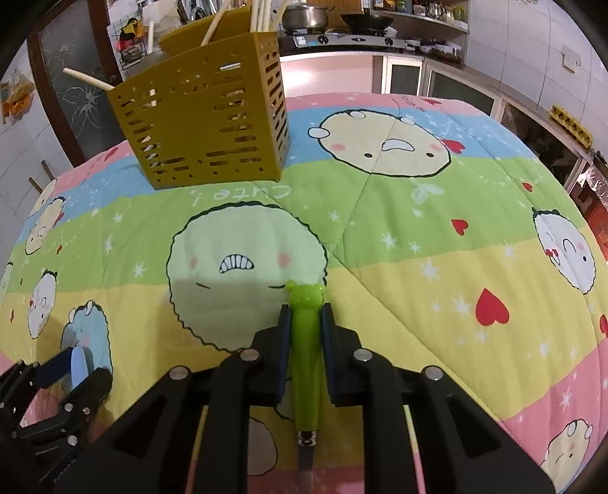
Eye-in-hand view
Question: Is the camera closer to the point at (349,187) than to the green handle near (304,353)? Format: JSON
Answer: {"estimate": false}

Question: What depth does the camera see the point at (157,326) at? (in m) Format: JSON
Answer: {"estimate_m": 0.126}

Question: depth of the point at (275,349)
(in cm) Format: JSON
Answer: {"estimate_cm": 8.3}

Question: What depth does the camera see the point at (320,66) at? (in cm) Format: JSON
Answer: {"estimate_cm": 88.4}

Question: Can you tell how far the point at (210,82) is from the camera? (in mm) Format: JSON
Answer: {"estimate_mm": 129}

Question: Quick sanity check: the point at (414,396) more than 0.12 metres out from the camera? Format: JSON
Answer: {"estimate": false}

